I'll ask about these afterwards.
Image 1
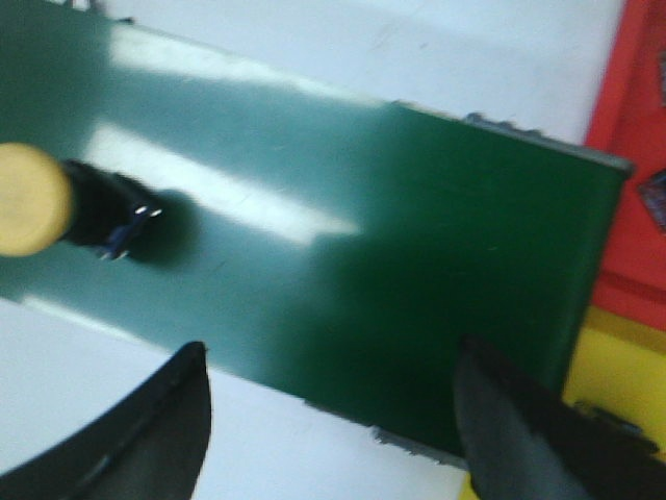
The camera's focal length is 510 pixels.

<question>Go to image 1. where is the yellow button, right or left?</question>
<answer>Left</answer>
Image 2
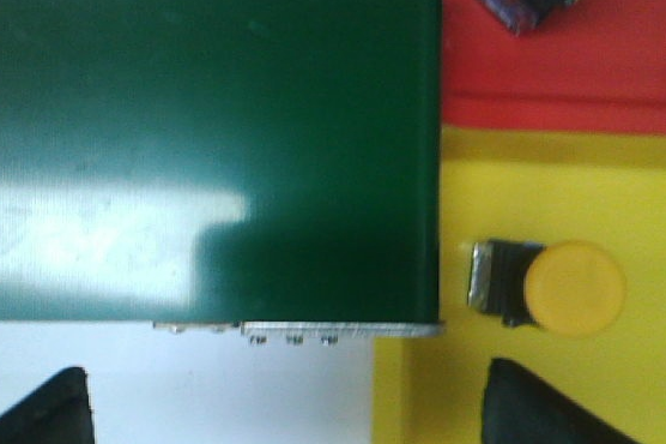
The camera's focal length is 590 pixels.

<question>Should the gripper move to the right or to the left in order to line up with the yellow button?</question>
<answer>Right</answer>
